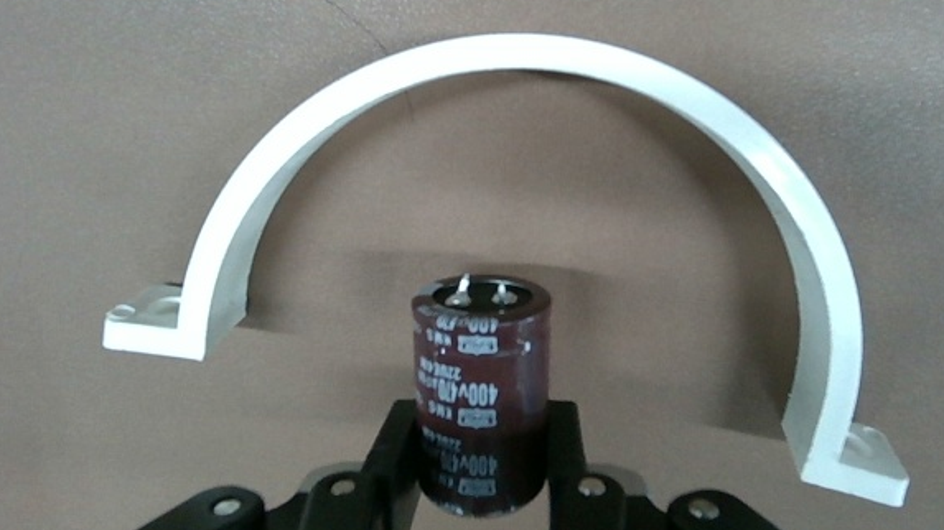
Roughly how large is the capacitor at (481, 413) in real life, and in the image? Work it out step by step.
Physical span ~ 5.1 cm
Edge pixels: (481, 275), (481, 516)
Span in pixels = 516 - 275 = 241 px
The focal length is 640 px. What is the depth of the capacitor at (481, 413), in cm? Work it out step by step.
Distance = focal length * physical span / span in pixels = 640 * 5.1 / 241 = 13.5 cm
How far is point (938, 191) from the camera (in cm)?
16.1
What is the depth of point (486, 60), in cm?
13.3
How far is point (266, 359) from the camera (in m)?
0.180
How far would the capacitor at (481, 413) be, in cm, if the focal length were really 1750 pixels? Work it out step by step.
Distance = focal length * physical span / span in pixels = 1750 * 5.1 / 241 = 37.0 cm
